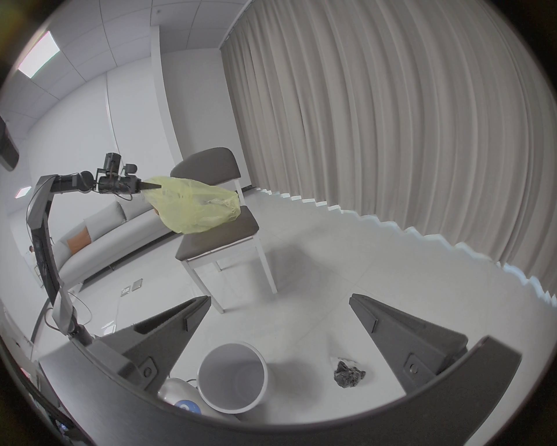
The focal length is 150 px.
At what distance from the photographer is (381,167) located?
38.15 inches

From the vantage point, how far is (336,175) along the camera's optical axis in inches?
54.99

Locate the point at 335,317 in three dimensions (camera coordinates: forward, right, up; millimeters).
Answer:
(612, 272, -444)

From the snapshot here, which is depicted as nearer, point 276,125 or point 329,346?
point 329,346

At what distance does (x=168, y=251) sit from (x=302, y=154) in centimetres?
190.5

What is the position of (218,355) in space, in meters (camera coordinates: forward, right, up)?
(0.390, -0.205, -0.450)

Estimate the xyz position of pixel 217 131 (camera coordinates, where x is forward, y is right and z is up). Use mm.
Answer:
(2273, -1055, 1594)

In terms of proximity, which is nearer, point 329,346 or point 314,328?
point 329,346

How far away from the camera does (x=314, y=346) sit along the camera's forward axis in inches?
20.50

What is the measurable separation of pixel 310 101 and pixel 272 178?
1.237 m

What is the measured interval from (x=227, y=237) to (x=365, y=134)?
1.192 m

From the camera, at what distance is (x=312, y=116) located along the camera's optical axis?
1259 mm

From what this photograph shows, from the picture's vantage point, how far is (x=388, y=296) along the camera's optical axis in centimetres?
61.8

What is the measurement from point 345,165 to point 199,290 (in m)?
1.547

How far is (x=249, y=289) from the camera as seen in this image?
0.879m

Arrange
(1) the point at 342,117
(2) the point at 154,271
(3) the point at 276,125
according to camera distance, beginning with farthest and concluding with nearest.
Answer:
(3) the point at 276,125 → (2) the point at 154,271 → (1) the point at 342,117

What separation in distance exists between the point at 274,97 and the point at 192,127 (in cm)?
147.3

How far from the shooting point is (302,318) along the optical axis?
0.650 meters

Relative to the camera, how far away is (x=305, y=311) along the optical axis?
2.227ft

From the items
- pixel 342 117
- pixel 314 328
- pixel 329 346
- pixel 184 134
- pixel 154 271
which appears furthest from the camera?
pixel 184 134

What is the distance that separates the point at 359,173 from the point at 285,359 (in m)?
1.330

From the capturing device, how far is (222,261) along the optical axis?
1.177 meters

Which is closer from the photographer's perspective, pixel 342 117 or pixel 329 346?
pixel 329 346
